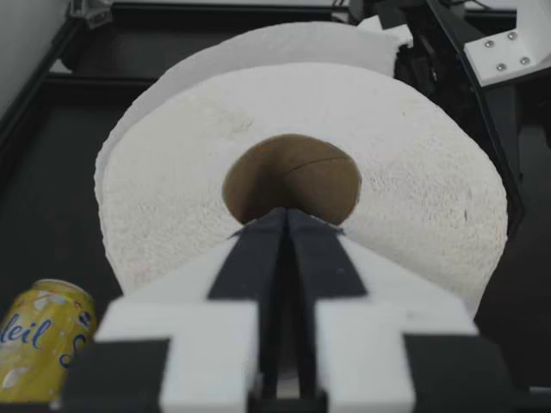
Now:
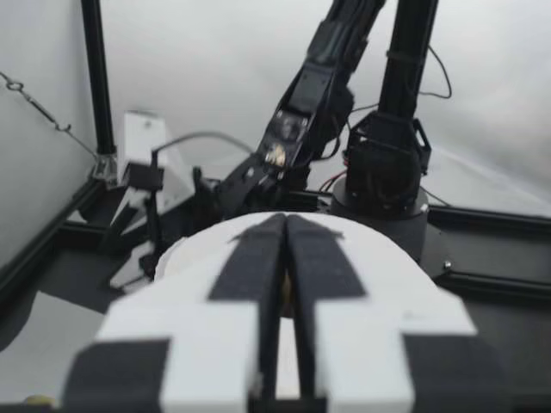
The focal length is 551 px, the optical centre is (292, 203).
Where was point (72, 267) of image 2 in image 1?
[65, 127]
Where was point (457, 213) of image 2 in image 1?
[500, 18]
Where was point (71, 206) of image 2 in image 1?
[52, 55]
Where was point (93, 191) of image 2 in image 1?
[73, 33]
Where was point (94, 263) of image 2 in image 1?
[88, 120]
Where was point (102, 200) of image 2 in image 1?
[85, 42]
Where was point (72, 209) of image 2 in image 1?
[54, 58]
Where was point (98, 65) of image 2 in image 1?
out of view
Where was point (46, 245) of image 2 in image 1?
[31, 104]
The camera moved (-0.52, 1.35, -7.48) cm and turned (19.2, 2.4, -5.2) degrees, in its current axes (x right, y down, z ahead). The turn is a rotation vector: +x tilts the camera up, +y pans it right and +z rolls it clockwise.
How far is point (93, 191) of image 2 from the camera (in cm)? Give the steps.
In image 1: (73, 33)
Lens distortion: small
With the camera's turn undone = (73, 33) rotated by (-19.2, -2.4, 5.2) degrees = (65, 202)
Disparity in x = 65 - 93 = -28 px
Pixels from centre = 65 - 292 = -227 px
Depth = (focal length × move right - pixels from centre × move ahead) / disparity = (551 × (-0.52) - (-227) × (-7.48)) / (-28) = (-286.52 - 1697.96) / (-28) = -1984.48 / (-28) = 70.9 cm
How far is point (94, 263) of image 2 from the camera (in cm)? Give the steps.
In image 1: (88, 120)
Lens distortion: small
With the camera's turn undone = (88, 120) rotated by (-19.2, -2.4, 5.2) degrees = (61, 287)
Disparity in x = 61 - 94 = -33 px
Pixels from centre = 61 - 292 = -231 px
Depth = (focal length × move right - pixels from centre × move ahead) / disparity = (551 × (-0.52) - (-231) × (-7.48)) / (-33) = (-286.52 - 1727.88) / (-33) = -2014.4 / (-33) = 61.0 cm
